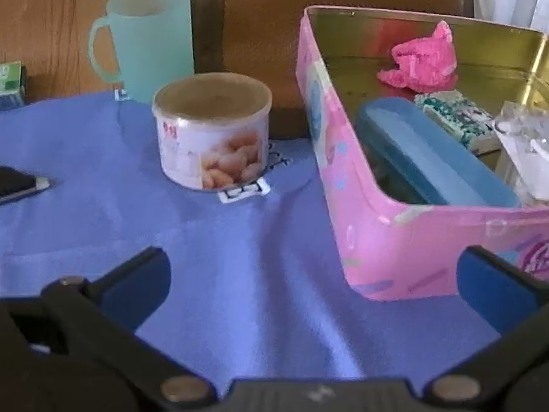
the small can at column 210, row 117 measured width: 75 millimetres
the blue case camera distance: 297 millimetres
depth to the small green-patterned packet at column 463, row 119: 369 millimetres
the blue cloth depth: 228 millimetres
